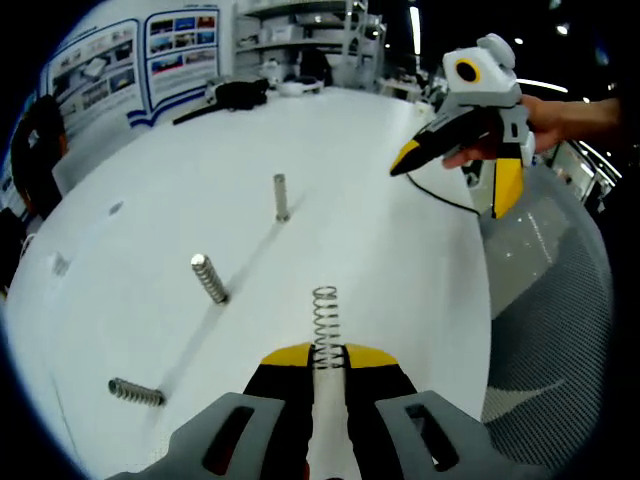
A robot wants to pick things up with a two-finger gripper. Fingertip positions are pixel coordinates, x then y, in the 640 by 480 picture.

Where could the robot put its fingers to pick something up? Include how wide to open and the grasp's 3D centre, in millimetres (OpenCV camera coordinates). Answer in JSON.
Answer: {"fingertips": [[183, 288], [242, 276]], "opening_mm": 55, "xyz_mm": [-91, 31, 154]}

